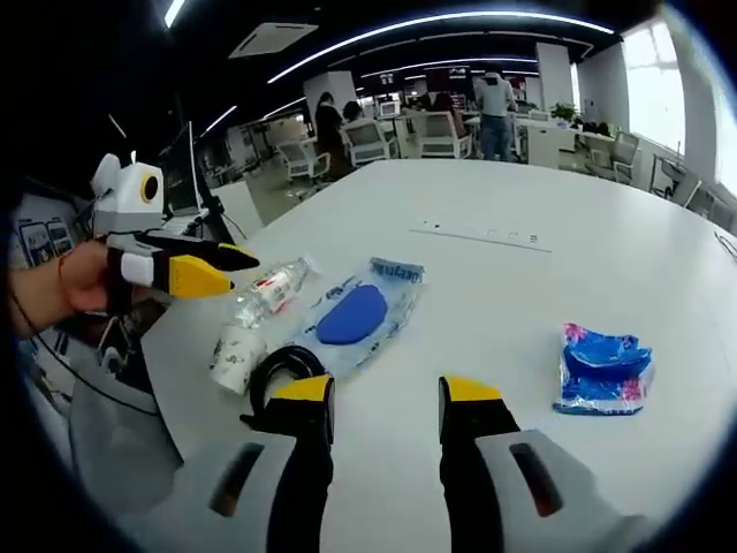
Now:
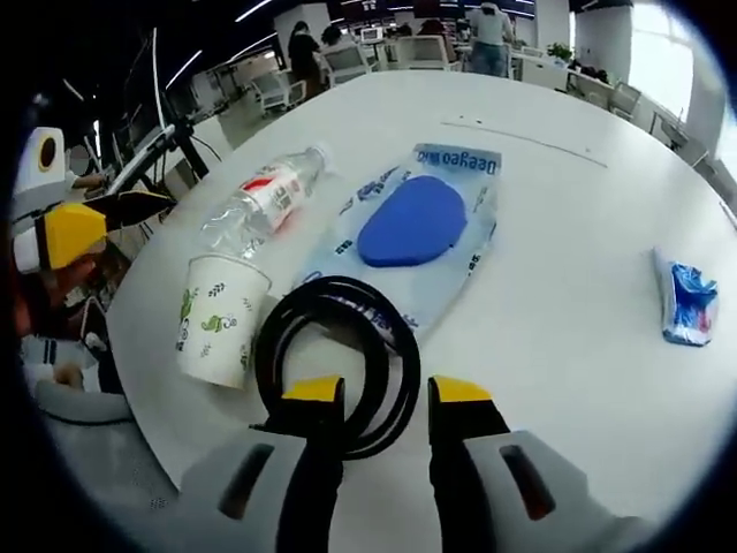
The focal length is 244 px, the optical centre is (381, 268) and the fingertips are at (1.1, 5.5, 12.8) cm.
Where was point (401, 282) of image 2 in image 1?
[332, 354]
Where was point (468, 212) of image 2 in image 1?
[387, 313]
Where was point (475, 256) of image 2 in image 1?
[376, 342]
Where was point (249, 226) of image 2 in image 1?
[258, 308]
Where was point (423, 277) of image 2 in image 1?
[345, 352]
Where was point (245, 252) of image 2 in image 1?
[255, 324]
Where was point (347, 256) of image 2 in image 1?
[310, 335]
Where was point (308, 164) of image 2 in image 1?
[296, 271]
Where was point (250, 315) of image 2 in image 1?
[252, 358]
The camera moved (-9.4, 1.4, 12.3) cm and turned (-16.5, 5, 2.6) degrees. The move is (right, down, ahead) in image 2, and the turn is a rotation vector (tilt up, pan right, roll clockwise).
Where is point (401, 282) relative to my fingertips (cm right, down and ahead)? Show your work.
In image 1: (332, 354)
Lens distortion: small
With the camera's turn undone = (332, 354) rotated by (16.5, -5, -2.6) degrees = (315, 284)
Disparity in x = 315 − 401 = -86 px
Pixels from centre = 315 − 381 = -66 px
Depth = (focal length × move right − pixels from centre × move ahead) / disparity = (244 × (-9.4) − (-66) × 12.3) / (-86) = (-2293.6 − (-811.8)) / (-86) = -1481.8 / (-86) = 17.2 cm
Right of the camera = (x − centre x) × depth / focal length = (401 − 381) × 17.2 / 244 = 1.4 cm
Down from the camera = (y − centre y) × depth / focal length = (282 − 268) × 17.2 / 244 = 1.0 cm
Offset = (right, down, depth) − fingertips = (1.4, 1.0, 17.2) − (1.1, 5.5, 12.8) = (0.3, -4.5, 4.4) cm
If I closed now, would that point be between the fingertips? no
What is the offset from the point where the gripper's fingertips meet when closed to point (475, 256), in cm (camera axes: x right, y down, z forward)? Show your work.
In image 1: (376, 342)
Lens distortion: small
With the camera's turn undone = (376, 342) rotated by (16.5, -5, -2.6) degrees = (357, 270)
Disparity in x = 357 − 475 = -118 px
Pixels from centre = 357 − 381 = -24 px
Depth = (focal length × move right − pixels from centre × move ahead) / disparity = (244 × (-9.4) − (-24) × 12.3) / (-118) = (-2293.6 − (-295.2)) / (-118) = -1998.4 / (-118) = 16.9 cm
Right of the camera ≈ 6.8 cm
Down from the camera ≈ -0.9 cm
Offset = (right, down, depth) − fingertips = (6.8, -0.9, 16.9) − (1.1, 5.5, 12.8) = (5.7, -6.4, 4.1) cm
If I closed now, would that point be between the fingertips? no
